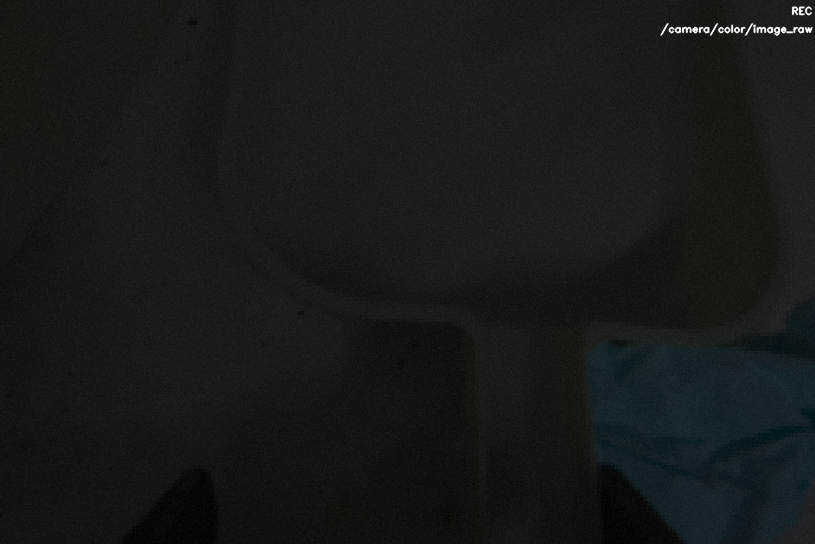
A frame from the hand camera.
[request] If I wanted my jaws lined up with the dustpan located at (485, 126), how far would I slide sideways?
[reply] Close to 0.022 metres to the right.
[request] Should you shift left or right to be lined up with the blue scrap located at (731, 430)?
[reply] Right, that's it.
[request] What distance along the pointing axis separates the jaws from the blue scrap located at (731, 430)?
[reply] 0.014 metres.
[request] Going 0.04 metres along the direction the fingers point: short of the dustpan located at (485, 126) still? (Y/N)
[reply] Y.
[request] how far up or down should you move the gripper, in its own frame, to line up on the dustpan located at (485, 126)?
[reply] Estimate: 0.039 metres up.
